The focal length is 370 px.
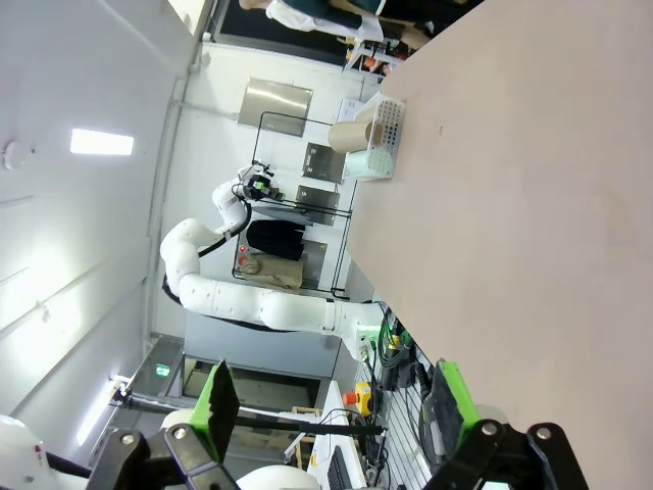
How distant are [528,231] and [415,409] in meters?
0.608

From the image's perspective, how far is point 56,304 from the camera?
2.199 meters

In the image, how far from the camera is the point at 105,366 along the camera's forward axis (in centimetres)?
314.8

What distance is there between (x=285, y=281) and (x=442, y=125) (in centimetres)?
365.6

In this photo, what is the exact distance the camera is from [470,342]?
434 millimetres

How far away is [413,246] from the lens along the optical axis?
67.2 cm

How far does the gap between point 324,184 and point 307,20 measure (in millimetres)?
2382

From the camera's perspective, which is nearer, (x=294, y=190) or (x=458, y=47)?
(x=458, y=47)

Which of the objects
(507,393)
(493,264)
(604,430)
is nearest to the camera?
(604,430)

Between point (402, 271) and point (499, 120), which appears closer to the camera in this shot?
point (499, 120)

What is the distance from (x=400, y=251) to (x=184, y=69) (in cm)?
406.3

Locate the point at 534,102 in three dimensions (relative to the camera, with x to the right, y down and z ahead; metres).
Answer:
(0.242, -0.184, 0.361)

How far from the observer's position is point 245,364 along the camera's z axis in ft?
13.656

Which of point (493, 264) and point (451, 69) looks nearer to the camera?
point (493, 264)

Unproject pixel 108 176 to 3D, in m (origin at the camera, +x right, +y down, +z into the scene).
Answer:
(-1.882, -0.710, 2.717)

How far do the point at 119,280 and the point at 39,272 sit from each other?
136.4cm

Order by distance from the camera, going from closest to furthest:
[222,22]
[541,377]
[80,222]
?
[541,377], [80,222], [222,22]

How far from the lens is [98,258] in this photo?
2.790m

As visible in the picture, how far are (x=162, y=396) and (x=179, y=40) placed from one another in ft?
13.171

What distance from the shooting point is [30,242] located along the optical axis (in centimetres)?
180.1

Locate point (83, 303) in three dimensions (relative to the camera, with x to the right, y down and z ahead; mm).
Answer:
(-2060, 373, 2608)

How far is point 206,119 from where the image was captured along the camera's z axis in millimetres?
3942

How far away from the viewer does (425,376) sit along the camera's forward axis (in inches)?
29.74
